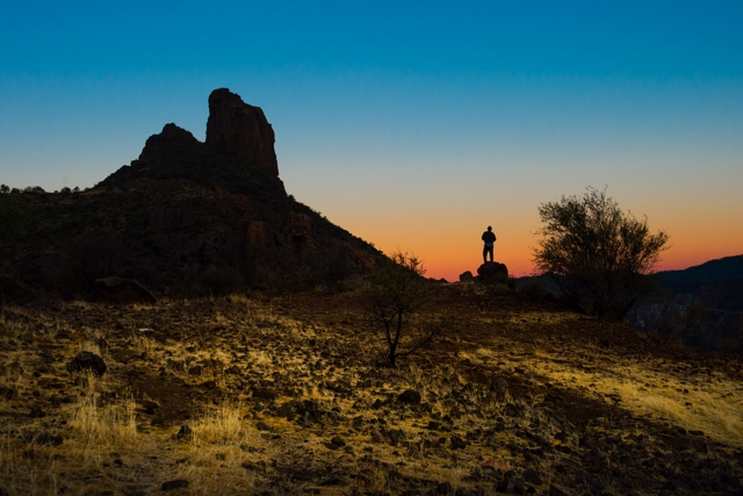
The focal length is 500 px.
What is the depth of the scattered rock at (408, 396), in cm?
757.0
